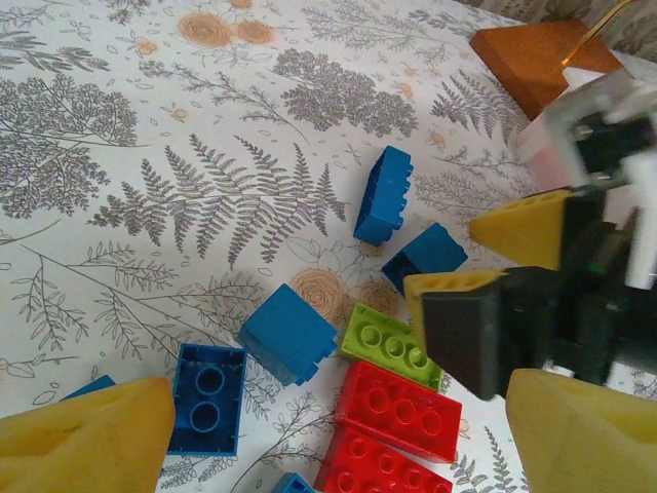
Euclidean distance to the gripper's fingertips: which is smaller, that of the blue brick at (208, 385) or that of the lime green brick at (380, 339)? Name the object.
blue brick
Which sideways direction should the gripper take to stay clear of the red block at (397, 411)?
left
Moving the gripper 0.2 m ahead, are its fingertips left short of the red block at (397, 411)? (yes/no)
No
